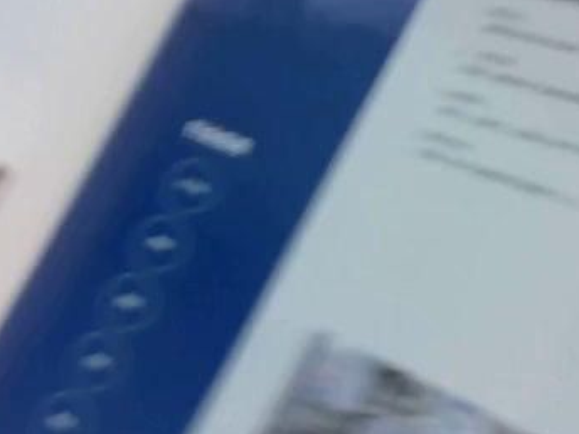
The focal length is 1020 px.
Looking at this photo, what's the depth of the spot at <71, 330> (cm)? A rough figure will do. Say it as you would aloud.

twenty-eight centimetres

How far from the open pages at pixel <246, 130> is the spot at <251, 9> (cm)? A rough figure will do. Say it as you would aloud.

four centimetres

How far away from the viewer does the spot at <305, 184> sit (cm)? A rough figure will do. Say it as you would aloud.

twenty-nine centimetres

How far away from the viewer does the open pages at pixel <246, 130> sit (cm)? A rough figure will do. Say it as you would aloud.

twenty-nine centimetres

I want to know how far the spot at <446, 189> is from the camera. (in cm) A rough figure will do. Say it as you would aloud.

twenty-nine centimetres

